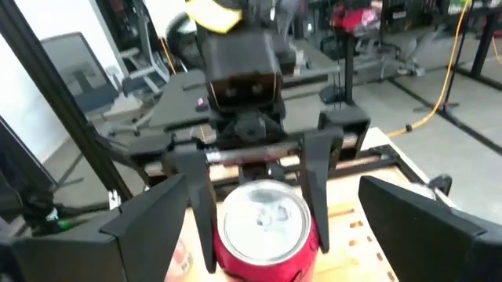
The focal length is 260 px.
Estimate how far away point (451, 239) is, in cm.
6.3
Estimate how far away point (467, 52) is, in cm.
307.3
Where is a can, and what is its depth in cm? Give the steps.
Pixel: (265, 232)
Opposite edges: (215, 231), (316, 231)
Span in the image = 316 − 215 = 101 px
True span ≈ 6.0 cm
Depth = focal length × true span / span in the image = 260 × 6.0 / 101 = 15.4 cm
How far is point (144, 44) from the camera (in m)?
2.75
